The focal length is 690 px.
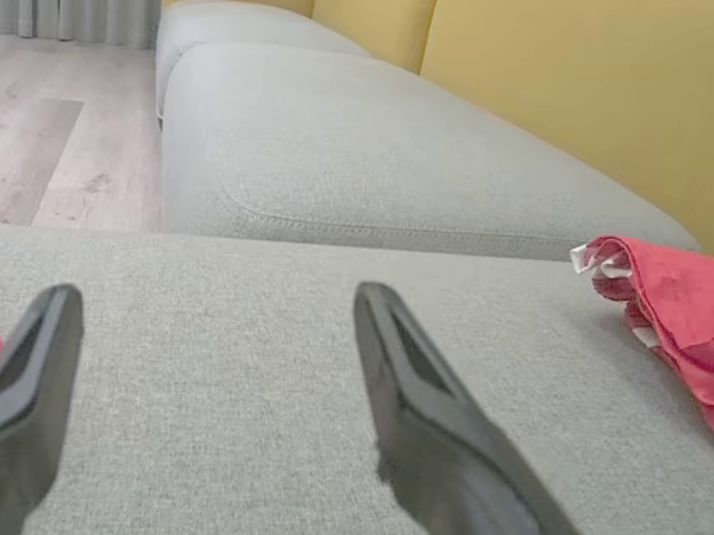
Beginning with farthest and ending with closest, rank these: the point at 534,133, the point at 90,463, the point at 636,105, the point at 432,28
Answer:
the point at 432,28, the point at 534,133, the point at 636,105, the point at 90,463

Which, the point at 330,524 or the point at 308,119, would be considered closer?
the point at 330,524

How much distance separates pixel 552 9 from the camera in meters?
1.24

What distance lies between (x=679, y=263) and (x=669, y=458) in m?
0.12

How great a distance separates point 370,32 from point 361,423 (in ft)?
6.23

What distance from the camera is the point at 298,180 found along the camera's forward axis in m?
0.71

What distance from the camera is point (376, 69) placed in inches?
57.61

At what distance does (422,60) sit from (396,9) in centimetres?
20.8

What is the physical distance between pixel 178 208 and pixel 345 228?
0.24 metres

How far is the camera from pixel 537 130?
1.24 meters

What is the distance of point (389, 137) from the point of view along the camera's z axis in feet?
2.83

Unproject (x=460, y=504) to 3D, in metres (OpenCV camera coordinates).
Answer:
(0.011, 0.025, 0.077)

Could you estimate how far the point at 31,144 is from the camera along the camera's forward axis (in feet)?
5.71

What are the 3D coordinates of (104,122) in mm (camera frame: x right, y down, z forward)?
(-791, -462, 2048)

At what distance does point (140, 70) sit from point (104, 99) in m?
0.65

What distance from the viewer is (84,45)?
331.2cm

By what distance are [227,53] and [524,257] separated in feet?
2.90

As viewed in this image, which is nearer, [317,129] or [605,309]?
[605,309]

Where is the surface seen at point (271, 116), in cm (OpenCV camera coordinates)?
(-11.3, -20.1, 90.5)

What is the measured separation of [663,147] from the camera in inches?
37.89

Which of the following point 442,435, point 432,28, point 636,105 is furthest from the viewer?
point 432,28

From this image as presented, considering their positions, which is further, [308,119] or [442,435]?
[308,119]

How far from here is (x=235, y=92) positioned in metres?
1.03
